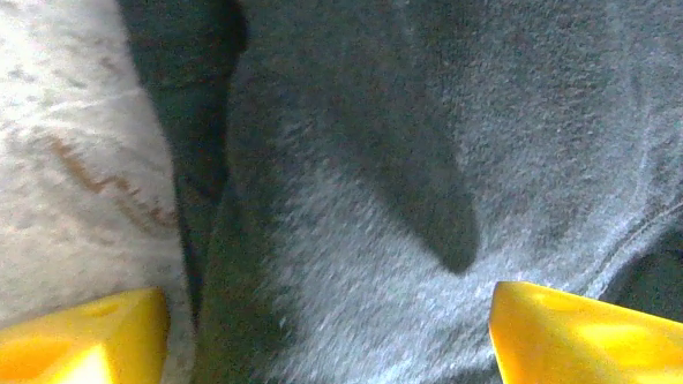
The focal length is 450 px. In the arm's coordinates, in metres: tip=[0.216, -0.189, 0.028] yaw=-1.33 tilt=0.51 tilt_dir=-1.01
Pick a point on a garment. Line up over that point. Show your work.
Garment: pixel (366, 210)
Going straight down, the gripper lands at: (325, 309)
Error right in the image ≈ 0.005 m
Error up in the image ≈ 0.025 m
Image right, in the arm's axes = (cos(yaw), sin(yaw)) = (cos(-1.33), sin(-1.33)) = (0.238, -0.971)
Image up, in the arm's axes = (-sin(yaw), cos(yaw)) = (0.971, 0.238)
Move = error right × image right + error up × image up = 0.005 × (0.238, -0.971) + 0.025 × (0.971, 0.238) = (0.025, 0.001) m
Goal = tip + move = (0.216, -0.189) + (0.025, 0.001) = (0.241, -0.188) m
Length of the move = √(0.025² + 0.001²) = 0.025 m
Lined up to begin with (within 0.02 m)? 0.025 ≥ 0.02, so no
